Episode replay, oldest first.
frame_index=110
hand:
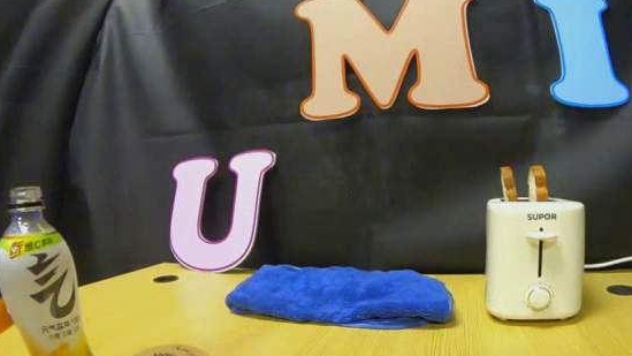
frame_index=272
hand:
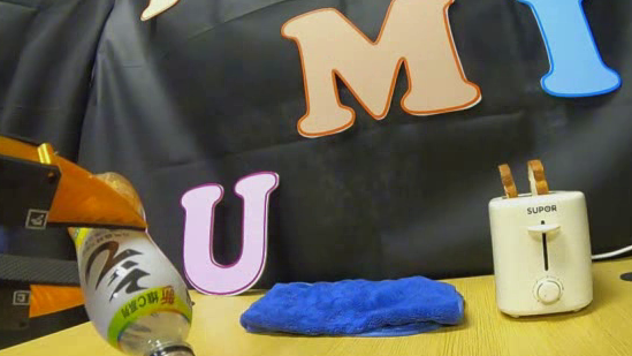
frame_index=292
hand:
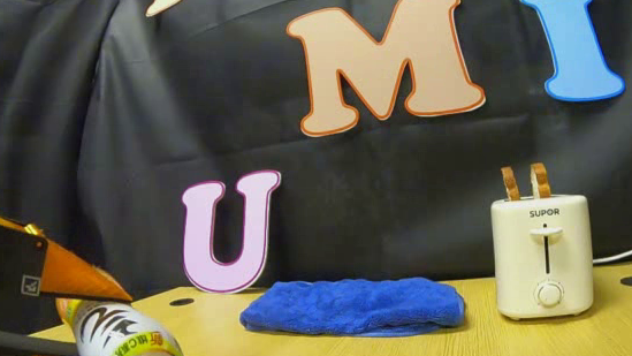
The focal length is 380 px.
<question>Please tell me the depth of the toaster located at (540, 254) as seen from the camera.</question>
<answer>~37.3 centimetres.</answer>
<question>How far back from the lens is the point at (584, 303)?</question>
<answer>~34.0 centimetres.</answer>
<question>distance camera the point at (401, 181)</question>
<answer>~73.4 centimetres.</answer>
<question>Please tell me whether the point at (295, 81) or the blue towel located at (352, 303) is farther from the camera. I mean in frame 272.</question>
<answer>The point at (295, 81).</answer>
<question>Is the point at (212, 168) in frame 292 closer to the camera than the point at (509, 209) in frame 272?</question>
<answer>No.</answer>
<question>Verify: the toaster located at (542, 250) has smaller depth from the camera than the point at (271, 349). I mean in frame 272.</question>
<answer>Yes.</answer>
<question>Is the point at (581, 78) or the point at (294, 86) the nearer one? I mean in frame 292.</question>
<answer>The point at (581, 78).</answer>
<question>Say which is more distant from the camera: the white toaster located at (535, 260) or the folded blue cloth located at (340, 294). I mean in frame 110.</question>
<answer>The folded blue cloth.</answer>
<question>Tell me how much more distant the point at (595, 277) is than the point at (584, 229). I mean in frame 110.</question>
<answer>~16.4 centimetres.</answer>
